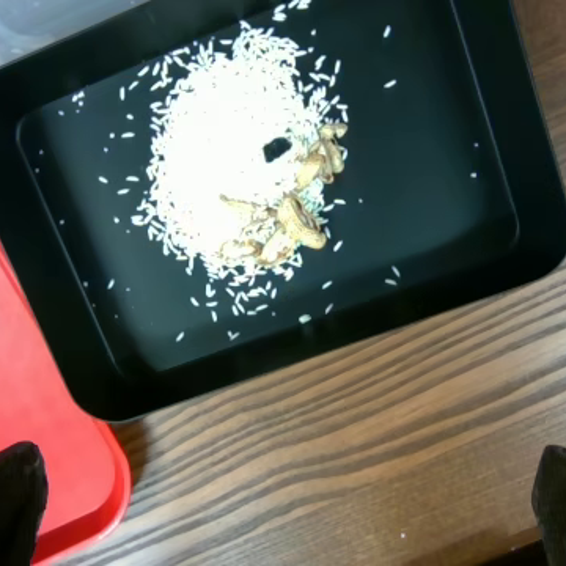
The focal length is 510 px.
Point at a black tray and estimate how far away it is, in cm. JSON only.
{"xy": [470, 230], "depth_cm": 28.2}
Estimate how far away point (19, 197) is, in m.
0.275
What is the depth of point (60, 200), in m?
0.289
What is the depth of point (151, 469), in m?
0.319
